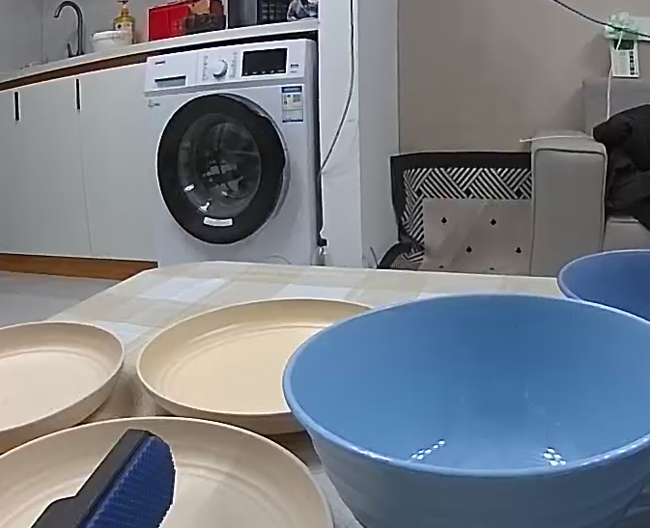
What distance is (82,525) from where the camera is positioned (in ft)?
0.261

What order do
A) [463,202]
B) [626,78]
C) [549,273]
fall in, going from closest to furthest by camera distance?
1. [549,273]
2. [626,78]
3. [463,202]

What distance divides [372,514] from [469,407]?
133mm

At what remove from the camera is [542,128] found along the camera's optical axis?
227.1 cm

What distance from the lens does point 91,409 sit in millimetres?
385

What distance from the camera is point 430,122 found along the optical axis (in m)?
2.440

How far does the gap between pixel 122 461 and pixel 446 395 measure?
256mm

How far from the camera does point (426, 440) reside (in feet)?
1.027

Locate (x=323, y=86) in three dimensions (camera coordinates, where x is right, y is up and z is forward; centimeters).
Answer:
(-1.6, 59.6, 193.5)

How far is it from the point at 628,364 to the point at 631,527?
0.087 metres

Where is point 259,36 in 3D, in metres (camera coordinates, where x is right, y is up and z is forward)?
(-0.249, 0.798, 1.976)

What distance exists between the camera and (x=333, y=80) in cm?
191.8

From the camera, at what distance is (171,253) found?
226.8 centimetres

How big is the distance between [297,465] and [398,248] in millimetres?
2209

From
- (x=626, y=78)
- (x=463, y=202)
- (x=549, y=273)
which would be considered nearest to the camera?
(x=549, y=273)

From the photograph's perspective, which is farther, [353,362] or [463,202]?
[463,202]

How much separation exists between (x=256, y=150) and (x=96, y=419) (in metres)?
1.782

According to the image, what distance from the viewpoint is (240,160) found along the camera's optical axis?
215.6cm

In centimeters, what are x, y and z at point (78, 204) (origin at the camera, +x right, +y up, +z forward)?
(-111.5, 26.5, 249.3)

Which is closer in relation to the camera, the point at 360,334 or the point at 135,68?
the point at 360,334

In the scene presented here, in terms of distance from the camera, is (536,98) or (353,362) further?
(536,98)

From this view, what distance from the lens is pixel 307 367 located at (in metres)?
0.281

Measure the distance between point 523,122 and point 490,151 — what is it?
0.622 feet
